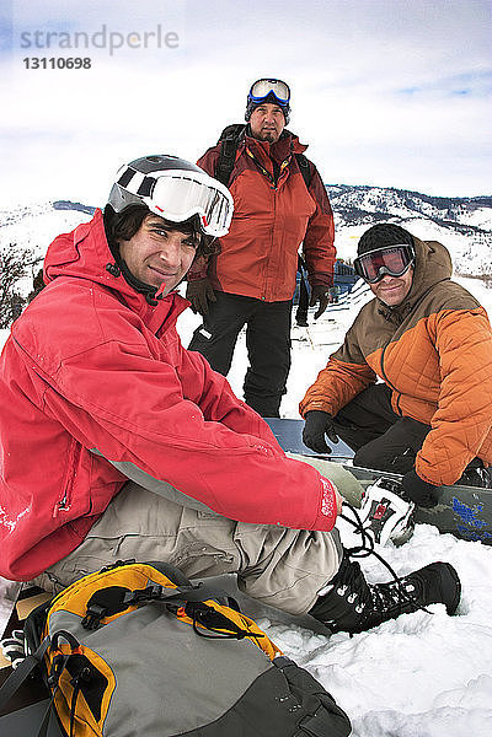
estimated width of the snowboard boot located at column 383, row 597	0.12 m
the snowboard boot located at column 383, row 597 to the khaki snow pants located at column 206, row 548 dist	0.38 m
